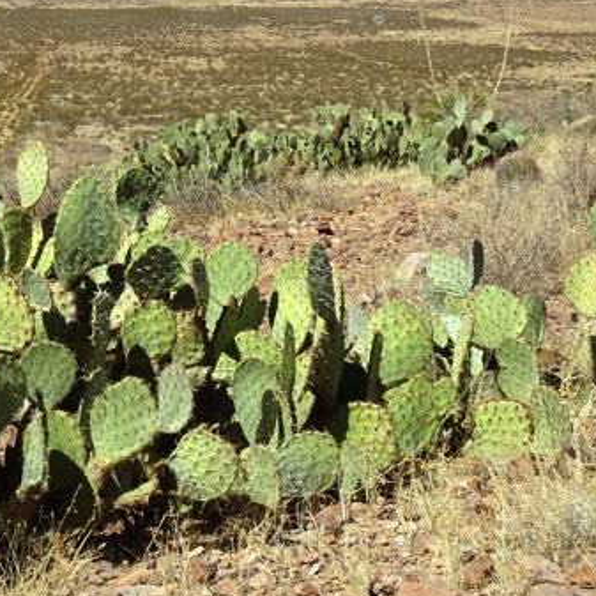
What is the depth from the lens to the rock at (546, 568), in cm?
267.2
